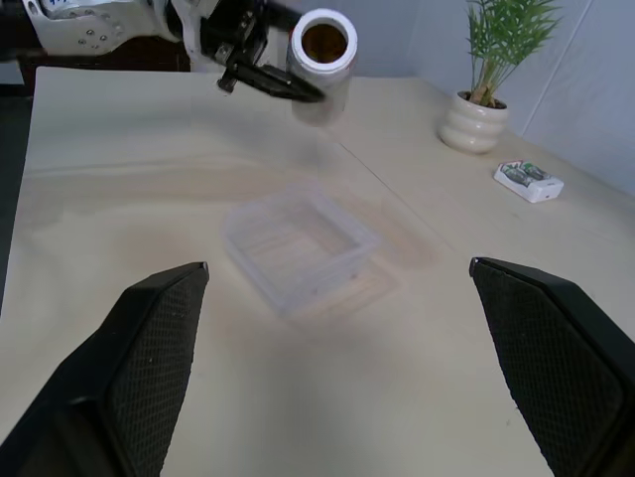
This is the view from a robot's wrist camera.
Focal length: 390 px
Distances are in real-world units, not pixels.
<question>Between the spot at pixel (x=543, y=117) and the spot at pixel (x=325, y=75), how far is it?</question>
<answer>Roughly 22.2 in</answer>
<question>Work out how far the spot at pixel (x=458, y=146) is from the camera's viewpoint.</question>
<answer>Roughly 25.6 in</answer>
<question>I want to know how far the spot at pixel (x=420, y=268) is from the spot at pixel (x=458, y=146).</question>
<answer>Roughly 13.6 in</answer>
